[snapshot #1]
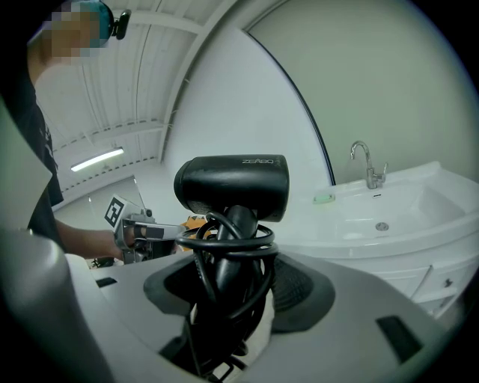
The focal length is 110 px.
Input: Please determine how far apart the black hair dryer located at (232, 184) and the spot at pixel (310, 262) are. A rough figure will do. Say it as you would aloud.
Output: Four inches
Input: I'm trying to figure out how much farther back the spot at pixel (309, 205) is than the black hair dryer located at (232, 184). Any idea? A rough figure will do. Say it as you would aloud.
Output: Twenty inches
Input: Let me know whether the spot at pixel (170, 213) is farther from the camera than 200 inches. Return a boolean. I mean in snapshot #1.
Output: False
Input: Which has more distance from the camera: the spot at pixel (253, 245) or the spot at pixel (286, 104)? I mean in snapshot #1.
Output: The spot at pixel (286, 104)
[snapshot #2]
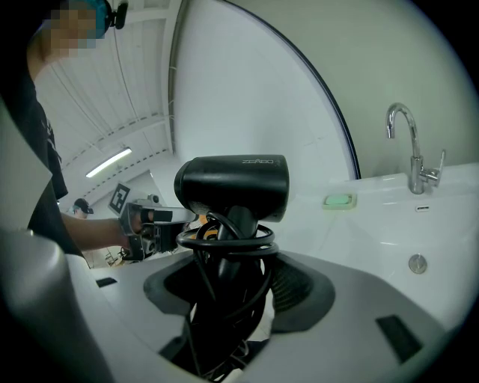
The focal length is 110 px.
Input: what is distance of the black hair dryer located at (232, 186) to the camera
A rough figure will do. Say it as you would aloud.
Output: Four inches
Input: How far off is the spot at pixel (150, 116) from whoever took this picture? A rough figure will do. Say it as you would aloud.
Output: Sixty-two inches
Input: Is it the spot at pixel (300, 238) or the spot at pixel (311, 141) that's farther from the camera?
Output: The spot at pixel (311, 141)
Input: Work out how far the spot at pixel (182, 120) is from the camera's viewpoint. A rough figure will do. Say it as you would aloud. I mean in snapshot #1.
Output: Sixty-one inches
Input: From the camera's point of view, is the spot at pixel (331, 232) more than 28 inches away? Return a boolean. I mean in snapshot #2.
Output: False
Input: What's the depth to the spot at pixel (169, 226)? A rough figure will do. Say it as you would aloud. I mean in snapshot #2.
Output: Eight inches
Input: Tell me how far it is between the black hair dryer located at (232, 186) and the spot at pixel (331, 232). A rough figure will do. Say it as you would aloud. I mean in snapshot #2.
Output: Fourteen inches
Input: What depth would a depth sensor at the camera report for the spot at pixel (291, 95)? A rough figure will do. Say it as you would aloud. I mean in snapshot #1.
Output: Twenty-one inches
